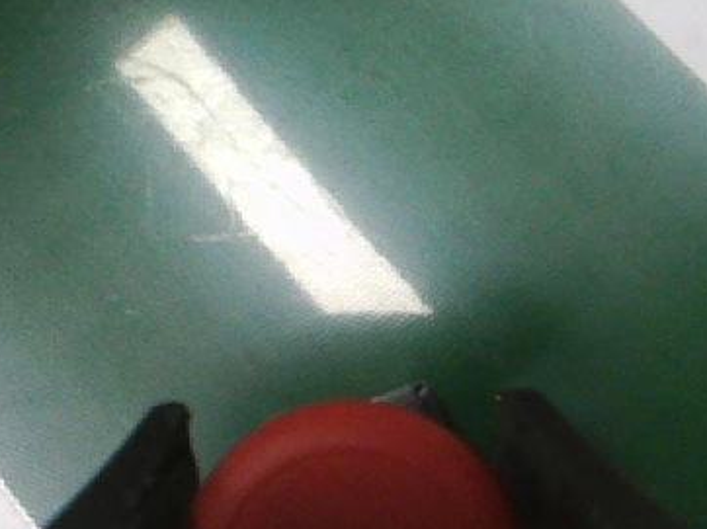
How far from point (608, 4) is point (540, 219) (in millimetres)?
43

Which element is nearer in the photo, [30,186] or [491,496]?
[491,496]

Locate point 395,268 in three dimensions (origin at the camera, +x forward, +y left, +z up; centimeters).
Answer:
(18.0, -0.8, -0.1)

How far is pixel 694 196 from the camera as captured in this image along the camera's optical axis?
0.584 ft

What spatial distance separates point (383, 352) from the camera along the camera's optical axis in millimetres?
179

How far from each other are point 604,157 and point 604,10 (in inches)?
1.11

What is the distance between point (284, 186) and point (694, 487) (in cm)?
9.1

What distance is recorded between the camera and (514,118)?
182 mm

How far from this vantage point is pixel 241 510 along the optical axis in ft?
0.314

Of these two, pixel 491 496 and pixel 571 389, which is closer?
pixel 491 496

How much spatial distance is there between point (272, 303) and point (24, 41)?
7.3 cm

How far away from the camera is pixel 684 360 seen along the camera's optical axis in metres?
0.175

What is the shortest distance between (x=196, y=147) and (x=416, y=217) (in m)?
0.045

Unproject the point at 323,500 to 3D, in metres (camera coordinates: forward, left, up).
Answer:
(0.096, 0.003, -0.023)

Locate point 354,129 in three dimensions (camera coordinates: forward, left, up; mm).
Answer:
(183, 0, 26)

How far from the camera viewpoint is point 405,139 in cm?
18.3

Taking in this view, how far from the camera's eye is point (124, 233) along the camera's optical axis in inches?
7.24

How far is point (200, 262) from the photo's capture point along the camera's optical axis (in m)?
0.183

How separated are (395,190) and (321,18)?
0.122 feet

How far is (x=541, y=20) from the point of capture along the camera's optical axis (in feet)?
0.600
